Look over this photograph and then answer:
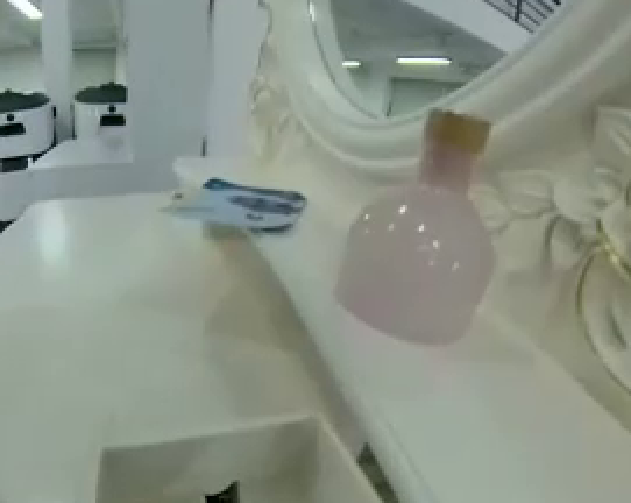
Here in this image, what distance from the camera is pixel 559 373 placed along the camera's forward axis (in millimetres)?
169

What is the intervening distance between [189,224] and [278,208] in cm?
26.2

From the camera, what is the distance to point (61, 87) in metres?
2.40

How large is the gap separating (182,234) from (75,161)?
93.2 cm

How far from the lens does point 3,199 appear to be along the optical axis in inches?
69.98

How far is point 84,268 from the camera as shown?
1.207ft

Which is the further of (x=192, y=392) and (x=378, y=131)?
(x=378, y=131)

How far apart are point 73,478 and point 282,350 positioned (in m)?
0.19

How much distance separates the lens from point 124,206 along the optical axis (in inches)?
24.04

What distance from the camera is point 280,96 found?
48.4 centimetres

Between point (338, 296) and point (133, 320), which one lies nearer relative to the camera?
point (338, 296)

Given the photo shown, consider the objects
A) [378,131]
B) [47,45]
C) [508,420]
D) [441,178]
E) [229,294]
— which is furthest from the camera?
[47,45]

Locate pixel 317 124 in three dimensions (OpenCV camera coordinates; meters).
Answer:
(0.005, -0.137, 0.390)

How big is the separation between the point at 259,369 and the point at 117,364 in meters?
0.11

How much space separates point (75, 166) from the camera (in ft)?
3.42

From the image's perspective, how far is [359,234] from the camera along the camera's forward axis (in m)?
0.20

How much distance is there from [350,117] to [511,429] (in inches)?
11.82

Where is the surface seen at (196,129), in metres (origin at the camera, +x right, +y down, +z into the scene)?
(-0.390, -0.434, 1.184)

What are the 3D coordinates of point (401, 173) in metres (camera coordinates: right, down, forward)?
(0.067, -0.061, 0.285)

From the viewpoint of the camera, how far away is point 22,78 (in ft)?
10.76

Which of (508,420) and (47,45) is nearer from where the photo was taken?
(508,420)

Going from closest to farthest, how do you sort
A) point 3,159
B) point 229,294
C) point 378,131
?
point 378,131
point 229,294
point 3,159

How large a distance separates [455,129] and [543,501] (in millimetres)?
152
